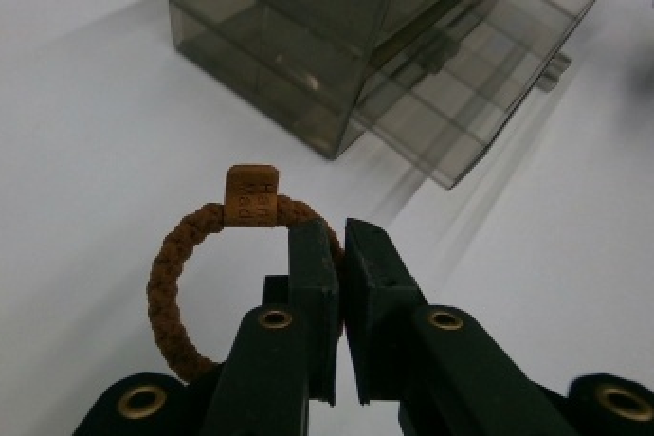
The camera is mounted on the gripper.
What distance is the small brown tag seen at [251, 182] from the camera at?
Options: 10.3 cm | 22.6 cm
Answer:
10.3 cm
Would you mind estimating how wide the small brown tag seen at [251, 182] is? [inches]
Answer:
0.5 in.
